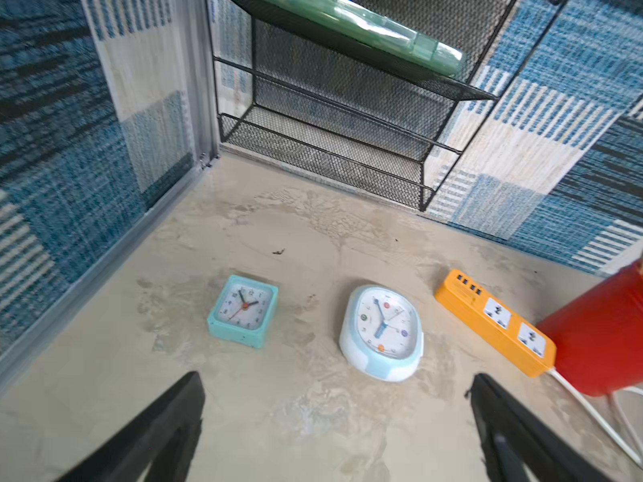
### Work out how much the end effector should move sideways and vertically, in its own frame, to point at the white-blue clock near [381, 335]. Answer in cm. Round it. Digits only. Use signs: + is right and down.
(5, 15)

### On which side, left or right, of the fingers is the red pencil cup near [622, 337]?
right

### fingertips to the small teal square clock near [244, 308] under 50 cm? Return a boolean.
true

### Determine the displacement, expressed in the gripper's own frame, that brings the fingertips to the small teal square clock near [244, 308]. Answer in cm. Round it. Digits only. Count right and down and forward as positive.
(-10, 11, 16)

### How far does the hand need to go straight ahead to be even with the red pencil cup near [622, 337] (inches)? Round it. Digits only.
6

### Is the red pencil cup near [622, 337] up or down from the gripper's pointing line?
down

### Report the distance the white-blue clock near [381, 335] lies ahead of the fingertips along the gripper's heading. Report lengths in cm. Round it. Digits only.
16

